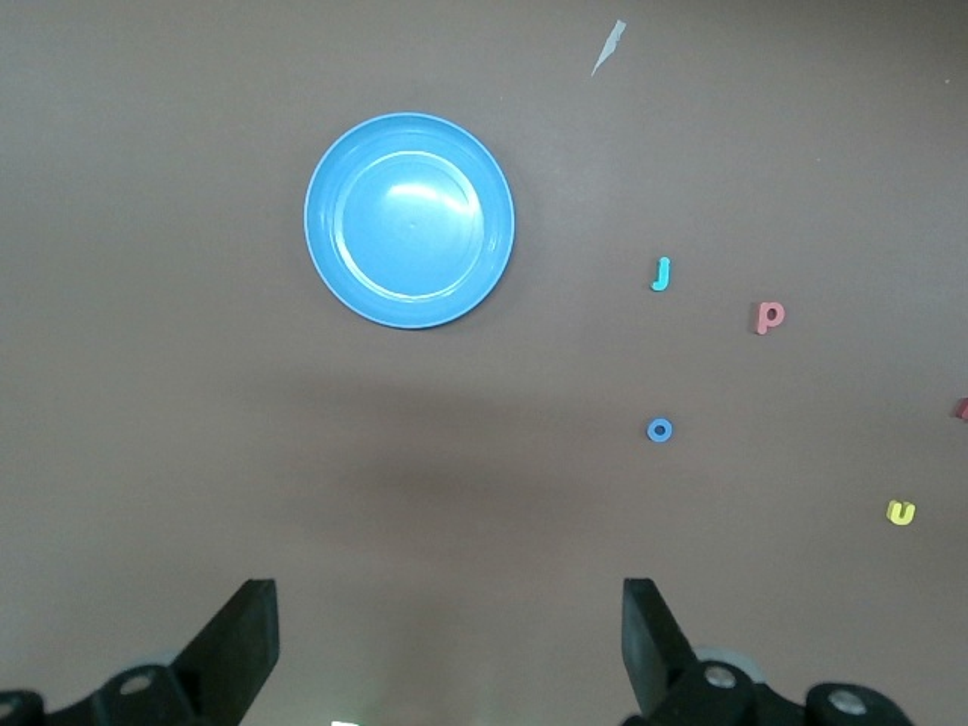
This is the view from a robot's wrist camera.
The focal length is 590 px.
distance from camera to the pink letter at (772, 316)? [mm] Digits only. 589
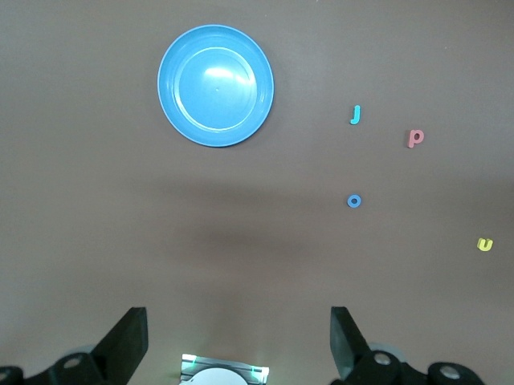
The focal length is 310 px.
distance from camera to the pink letter at (416, 135)? [mm] Digits only. 563
